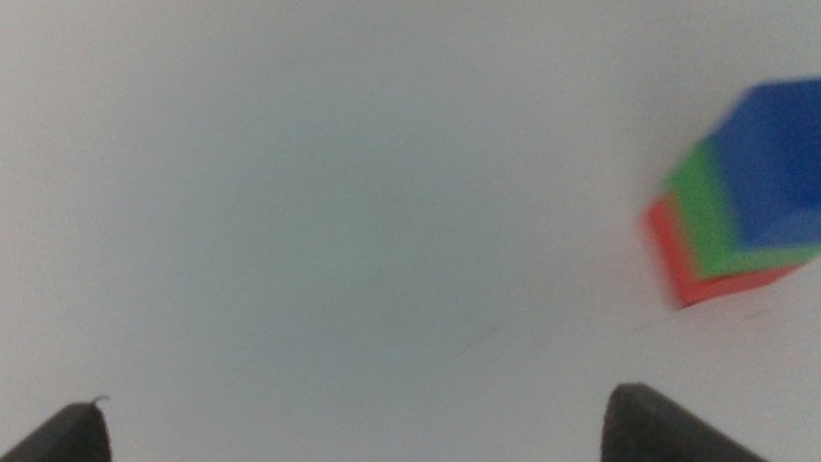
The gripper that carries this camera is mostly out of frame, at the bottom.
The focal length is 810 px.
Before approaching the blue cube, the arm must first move 16.0 centimeters right and 0.3 centimeters up.
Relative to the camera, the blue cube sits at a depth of 27.9 centimeters.
